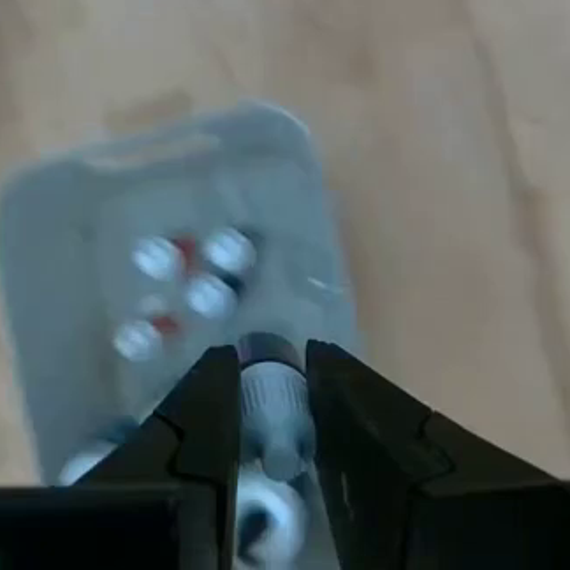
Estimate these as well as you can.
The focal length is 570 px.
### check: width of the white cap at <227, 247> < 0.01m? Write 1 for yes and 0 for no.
0

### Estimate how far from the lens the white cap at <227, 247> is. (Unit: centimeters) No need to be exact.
Approximately 28cm.

